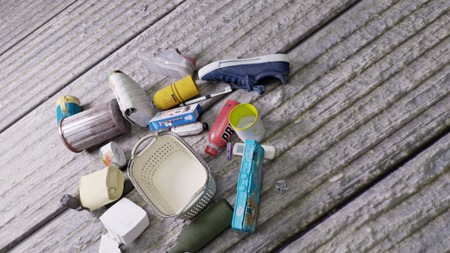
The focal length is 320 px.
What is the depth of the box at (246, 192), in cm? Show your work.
Opposite edges: (255, 140), (242, 231)
Physical span across the line of sight ≈ 23.7 cm
Apparent span = √((255 − 242)² + (231 − 140)²) = 92 px
Depth = focal length × physical span ÷ apparent span = 320 × 23.7 ÷ 92 = 82.4 cm
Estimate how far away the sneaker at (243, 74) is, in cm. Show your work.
Opposite edges: (199, 78), (289, 67)
Physical span across the line of sight ≈ 28.3 cm
Apparent span = √((289 − 199)² + (78 − 67)²) = 91 px
Depth = focal length × physical span ÷ apparent span = 320 × 28.3 ÷ 91 = 99.5 cm
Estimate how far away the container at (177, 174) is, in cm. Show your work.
Opposite edges: (137, 141), (201, 210)
Physical span across the line of sight ≈ 26.1 cm
Apparent span = √((201 − 137)² + (210 − 141)²) = 94 px
Depth = focal length × physical span ÷ apparent span = 320 × 26.1 ÷ 94 = 88.9 cm
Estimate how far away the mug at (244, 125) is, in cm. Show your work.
Opposite edges: (244, 103), (244, 142)
Physical span across the line of sight ≈ 11.0 cm
Apparent span = 142 − 103 = 39 px
Depth = focal length × physical span ÷ apparent span = 320 × 11.0 ÷ 39 = 90.3 cm
